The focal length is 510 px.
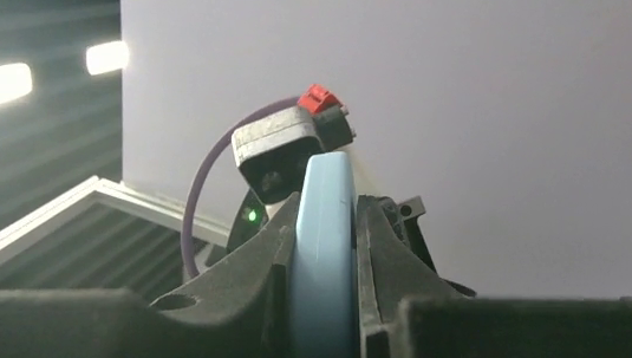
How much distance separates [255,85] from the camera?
76.8 centimetres

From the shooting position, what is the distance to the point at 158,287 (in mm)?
3872

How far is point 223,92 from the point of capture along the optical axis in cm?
79.9

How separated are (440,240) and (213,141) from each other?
0.393 m

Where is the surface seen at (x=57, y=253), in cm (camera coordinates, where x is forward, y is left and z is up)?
(291.8, 139.2, -39.5)

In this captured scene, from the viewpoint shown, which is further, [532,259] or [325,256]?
[532,259]

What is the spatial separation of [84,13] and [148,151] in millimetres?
1945

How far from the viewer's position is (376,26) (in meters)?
0.651

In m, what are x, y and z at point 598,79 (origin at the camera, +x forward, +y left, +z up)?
(0.571, -0.333, 0.116)

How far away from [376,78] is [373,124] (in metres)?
0.068

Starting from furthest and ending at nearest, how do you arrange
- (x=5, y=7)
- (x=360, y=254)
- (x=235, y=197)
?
1. (x=5, y=7)
2. (x=235, y=197)
3. (x=360, y=254)

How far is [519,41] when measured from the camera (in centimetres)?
58.7

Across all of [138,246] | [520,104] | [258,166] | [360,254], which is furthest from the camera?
[138,246]

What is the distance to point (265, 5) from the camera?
0.701 meters

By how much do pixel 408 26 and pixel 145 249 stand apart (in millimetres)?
3276

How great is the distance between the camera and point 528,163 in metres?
0.653

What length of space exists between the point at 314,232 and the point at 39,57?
2659mm

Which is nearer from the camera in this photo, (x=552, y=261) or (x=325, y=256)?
(x=325, y=256)

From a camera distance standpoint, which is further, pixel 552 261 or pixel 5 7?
pixel 5 7

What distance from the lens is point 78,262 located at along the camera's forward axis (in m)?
3.082

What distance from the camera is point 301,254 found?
0.104 m

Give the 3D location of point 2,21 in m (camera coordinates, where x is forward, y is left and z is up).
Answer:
(2.186, 1.303, 0.659)

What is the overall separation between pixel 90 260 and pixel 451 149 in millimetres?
2944
